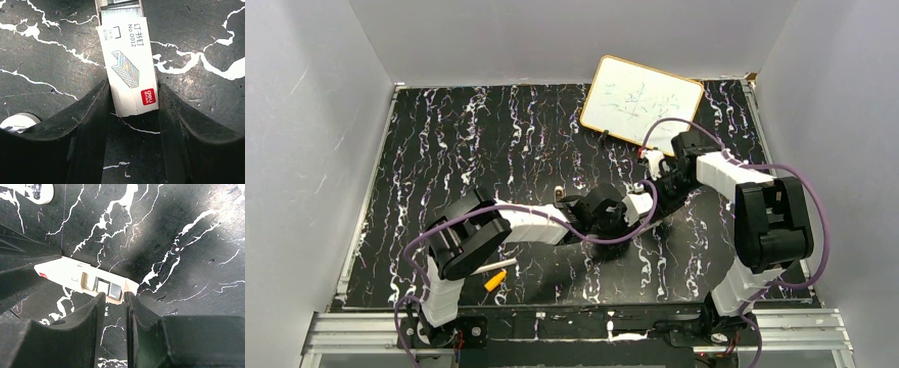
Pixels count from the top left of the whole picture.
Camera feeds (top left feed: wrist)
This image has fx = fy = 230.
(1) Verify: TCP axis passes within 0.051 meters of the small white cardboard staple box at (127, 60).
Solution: yes
